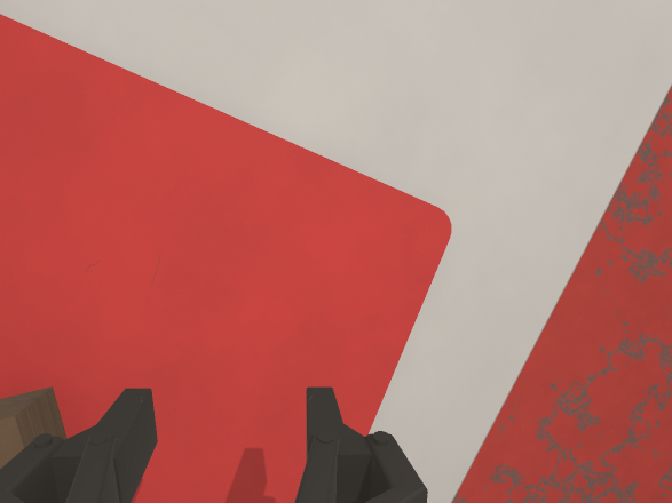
[request] Which direction, left or right, aligns the end effector with pixel (34, 47)? Tell me briefly.
[reply] Left, I think.
[request] Which direction, left or right, aligns the end effector with pixel (204, 110)? Tell me briefly.
[reply] Left, I think.
[request] How far must the end effector move forward until its tips are level with pixel (204, 110)? Tell me briefly.
[reply] 0.107 m ahead.
[request] How much should the hand move up or down, in its own frame, to line up with pixel (204, 110)? Tell me briefly.
[reply] Offset is 0.096 m up.
